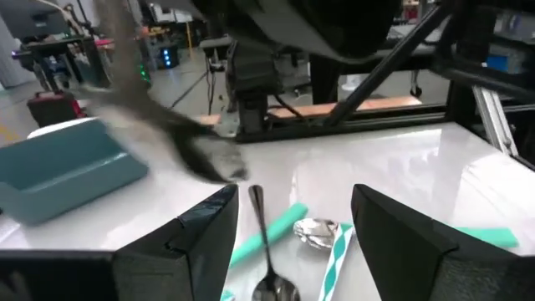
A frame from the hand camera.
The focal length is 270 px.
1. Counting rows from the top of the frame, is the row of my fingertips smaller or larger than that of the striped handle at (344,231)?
smaller
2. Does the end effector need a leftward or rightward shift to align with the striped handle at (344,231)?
right
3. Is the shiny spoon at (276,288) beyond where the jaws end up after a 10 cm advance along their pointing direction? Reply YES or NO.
NO
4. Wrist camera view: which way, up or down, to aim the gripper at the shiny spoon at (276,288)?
down
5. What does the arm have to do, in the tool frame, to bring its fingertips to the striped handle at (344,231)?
right by 6.3 cm, down by 10.8 cm, forward by 12.8 cm
